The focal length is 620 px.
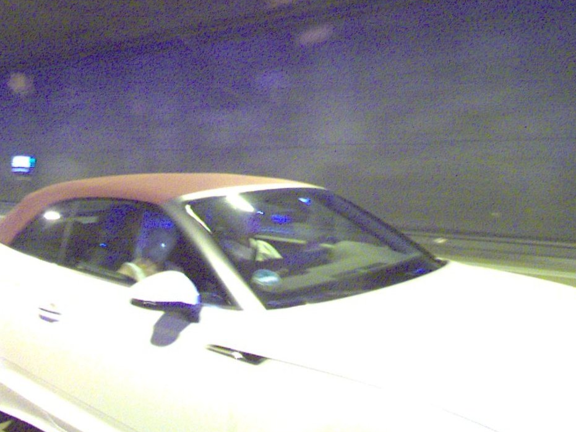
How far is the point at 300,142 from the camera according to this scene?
12486 millimetres

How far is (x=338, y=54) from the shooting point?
11.9 metres

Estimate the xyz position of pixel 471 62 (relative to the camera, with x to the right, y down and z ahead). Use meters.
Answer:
(3.04, -2.49, 10.37)

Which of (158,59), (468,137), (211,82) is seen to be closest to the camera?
(468,137)

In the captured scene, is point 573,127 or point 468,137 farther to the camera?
point 468,137

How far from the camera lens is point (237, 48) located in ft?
44.1

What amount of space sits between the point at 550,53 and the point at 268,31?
5636 millimetres

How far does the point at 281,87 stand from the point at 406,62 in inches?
110

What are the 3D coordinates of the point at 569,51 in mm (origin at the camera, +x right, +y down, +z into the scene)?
(4245, -2432, 9538)

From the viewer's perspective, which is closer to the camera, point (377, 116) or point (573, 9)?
point (573, 9)

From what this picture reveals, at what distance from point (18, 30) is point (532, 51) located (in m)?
11.9

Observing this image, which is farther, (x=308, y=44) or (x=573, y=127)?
(x=308, y=44)

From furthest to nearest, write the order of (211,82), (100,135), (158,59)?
(100,135)
(158,59)
(211,82)

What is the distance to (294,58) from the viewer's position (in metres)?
12.5

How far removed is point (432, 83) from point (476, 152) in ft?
4.62

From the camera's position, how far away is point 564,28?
31.3 ft

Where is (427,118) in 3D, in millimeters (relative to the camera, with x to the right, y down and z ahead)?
(2421, -1666, 10881)

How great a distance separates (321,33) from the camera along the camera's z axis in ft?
39.8

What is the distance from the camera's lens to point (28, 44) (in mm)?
16518

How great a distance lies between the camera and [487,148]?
33.9 ft

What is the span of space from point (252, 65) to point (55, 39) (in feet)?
20.5

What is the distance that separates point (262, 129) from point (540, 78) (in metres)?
5.53

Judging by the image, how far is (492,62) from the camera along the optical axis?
10.2 meters
